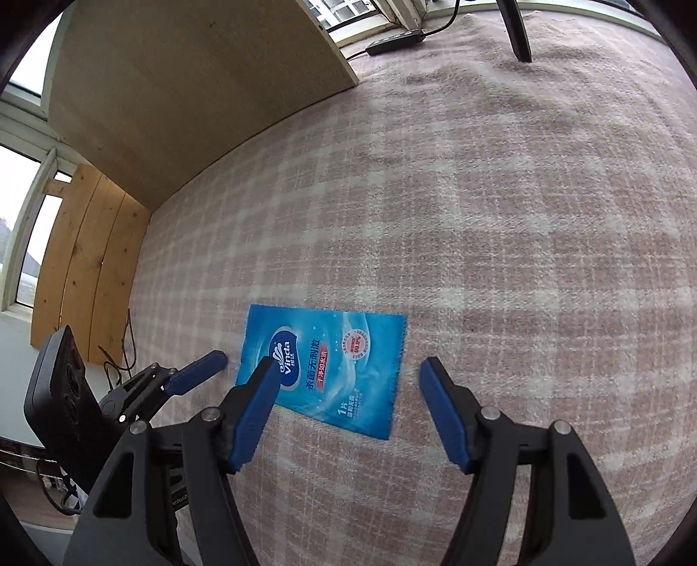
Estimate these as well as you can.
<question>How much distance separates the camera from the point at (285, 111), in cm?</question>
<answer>24.7 centimetres</answer>
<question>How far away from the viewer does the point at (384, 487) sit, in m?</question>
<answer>0.115 metres</answer>
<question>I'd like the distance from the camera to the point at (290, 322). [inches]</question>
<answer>6.7 inches</answer>
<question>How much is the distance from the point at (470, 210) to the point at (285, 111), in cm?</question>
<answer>24.1 centimetres</answer>
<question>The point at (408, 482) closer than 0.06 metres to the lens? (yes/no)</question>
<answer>No</answer>
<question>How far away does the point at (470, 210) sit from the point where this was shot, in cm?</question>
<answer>12.8 centimetres</answer>
